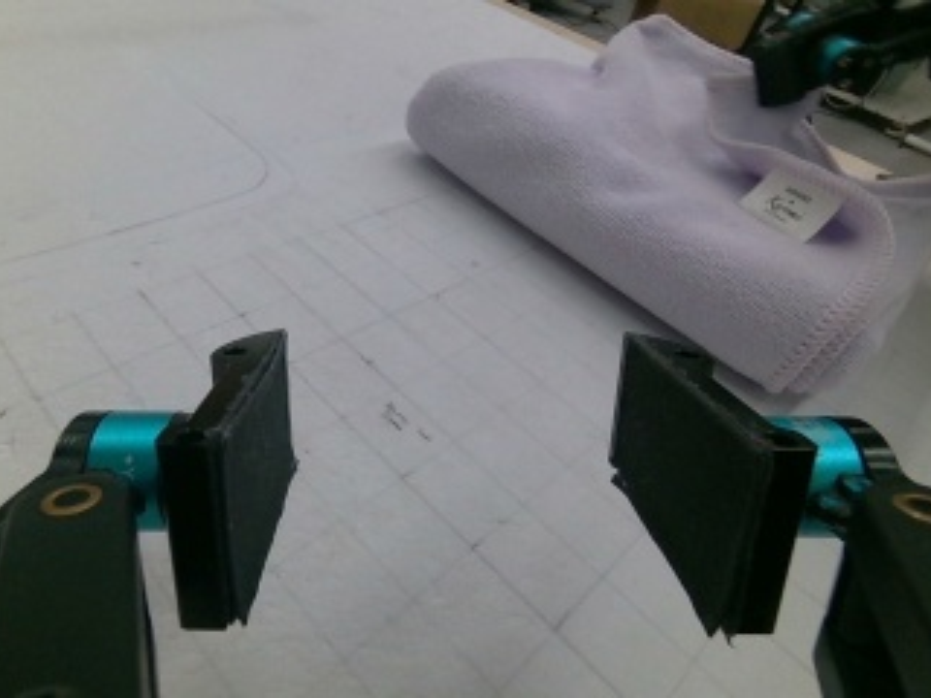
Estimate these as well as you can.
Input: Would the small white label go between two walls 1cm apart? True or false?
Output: false
